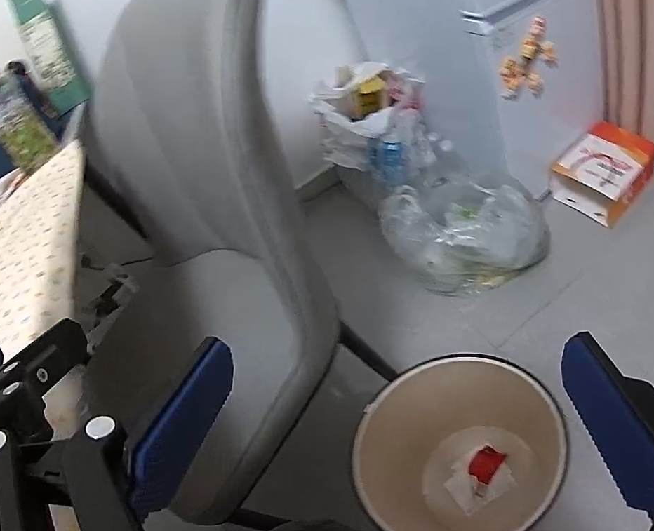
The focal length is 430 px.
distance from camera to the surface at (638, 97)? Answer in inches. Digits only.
34.7

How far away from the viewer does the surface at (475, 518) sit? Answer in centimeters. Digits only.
56.4

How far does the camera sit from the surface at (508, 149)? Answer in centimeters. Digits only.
90.8

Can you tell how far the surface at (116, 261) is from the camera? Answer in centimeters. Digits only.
127.3

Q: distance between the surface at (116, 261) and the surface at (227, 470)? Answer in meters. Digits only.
0.974

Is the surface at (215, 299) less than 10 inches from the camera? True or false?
False.

